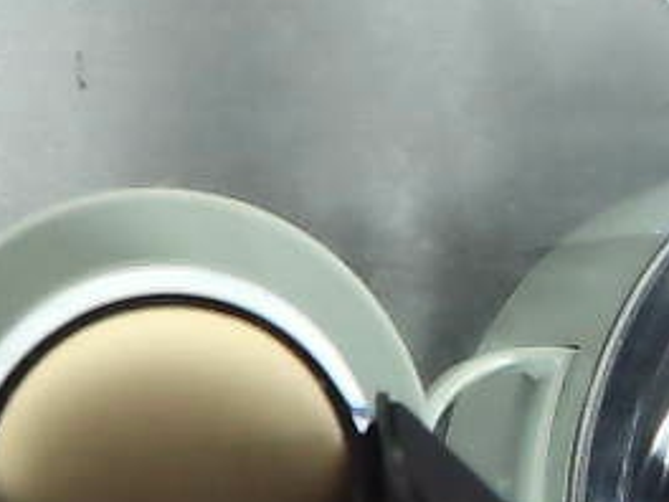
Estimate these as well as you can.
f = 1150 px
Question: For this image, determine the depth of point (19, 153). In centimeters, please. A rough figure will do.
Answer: 42cm.

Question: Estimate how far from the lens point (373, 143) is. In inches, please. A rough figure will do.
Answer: That's 17in.

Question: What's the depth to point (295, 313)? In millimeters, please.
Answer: That's 114mm.

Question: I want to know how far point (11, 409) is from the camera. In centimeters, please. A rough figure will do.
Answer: About 11cm from the camera.

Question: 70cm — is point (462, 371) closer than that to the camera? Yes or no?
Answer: Yes

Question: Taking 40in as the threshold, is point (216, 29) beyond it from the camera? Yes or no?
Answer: No

